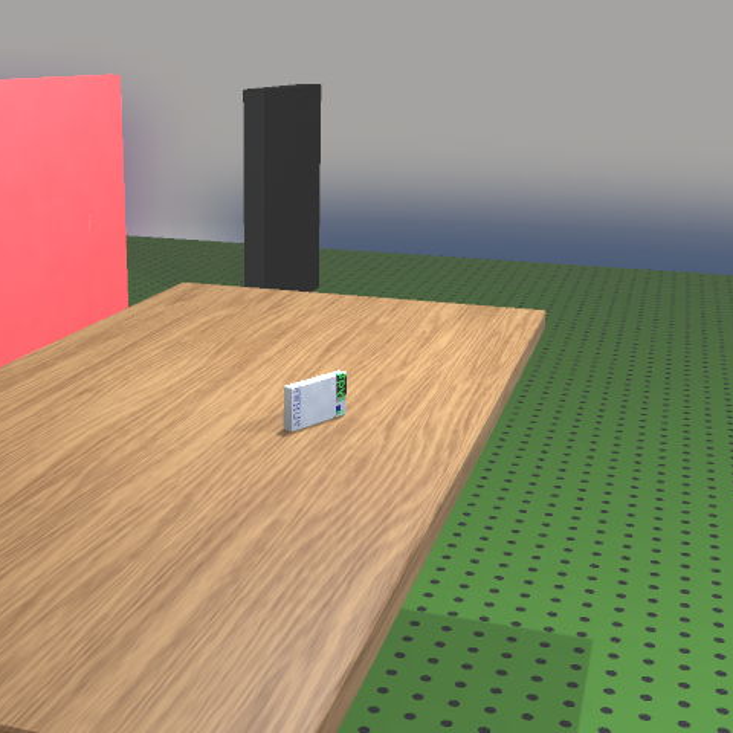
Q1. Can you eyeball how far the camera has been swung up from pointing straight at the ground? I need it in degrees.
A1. 74

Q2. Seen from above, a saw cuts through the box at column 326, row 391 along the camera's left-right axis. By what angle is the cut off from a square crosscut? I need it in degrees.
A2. 40

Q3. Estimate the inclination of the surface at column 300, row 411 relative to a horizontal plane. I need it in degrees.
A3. 90

